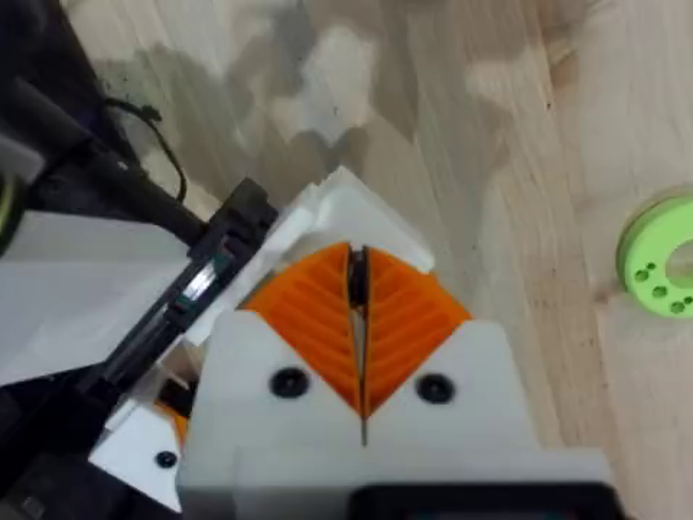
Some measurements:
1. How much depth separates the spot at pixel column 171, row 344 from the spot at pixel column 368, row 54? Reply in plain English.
Along the optical axis, the spot at pixel column 368, row 54 lies beyond the spot at pixel column 171, row 344 by 131 millimetres.
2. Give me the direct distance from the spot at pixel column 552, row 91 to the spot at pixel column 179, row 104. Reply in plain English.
A string stretched from the spot at pixel column 552, row 91 to the spot at pixel column 179, row 104 would measure 249 millimetres.
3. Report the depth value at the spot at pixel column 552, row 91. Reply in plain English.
From the lens, the spot at pixel column 552, row 91 is about 339 millimetres away.
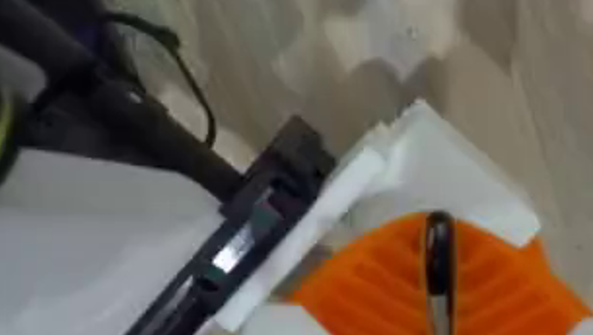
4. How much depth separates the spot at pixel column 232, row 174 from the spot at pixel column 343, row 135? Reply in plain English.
Along the optical axis, the spot at pixel column 343, row 135 lies beyond the spot at pixel column 232, row 174 by 164 millimetres.
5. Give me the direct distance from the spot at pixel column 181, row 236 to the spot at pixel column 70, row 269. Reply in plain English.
A string stretched from the spot at pixel column 181, row 236 to the spot at pixel column 70, row 269 would measure 31 millimetres.
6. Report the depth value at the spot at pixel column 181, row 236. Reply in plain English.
From the lens, the spot at pixel column 181, row 236 is about 197 millimetres away.
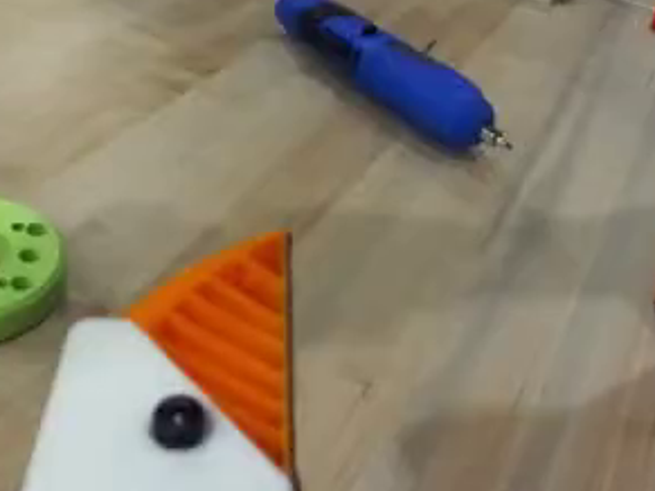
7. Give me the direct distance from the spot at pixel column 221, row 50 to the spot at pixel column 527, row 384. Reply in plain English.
A string stretched from the spot at pixel column 221, row 50 to the spot at pixel column 527, row 384 would measure 347 millimetres.
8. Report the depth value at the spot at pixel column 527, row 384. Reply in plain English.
From the lens, the spot at pixel column 527, row 384 is about 401 millimetres away.
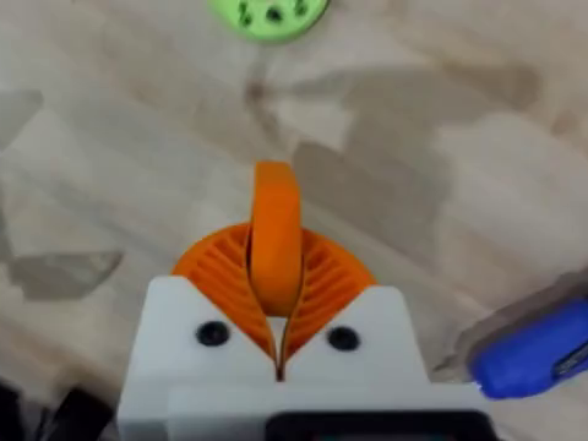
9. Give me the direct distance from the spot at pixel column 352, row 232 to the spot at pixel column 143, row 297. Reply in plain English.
A string stretched from the spot at pixel column 352, row 232 to the spot at pixel column 143, row 297 would measure 188 millimetres.
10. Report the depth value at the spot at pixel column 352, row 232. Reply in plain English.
From the lens, the spot at pixel column 352, row 232 is about 362 millimetres away.
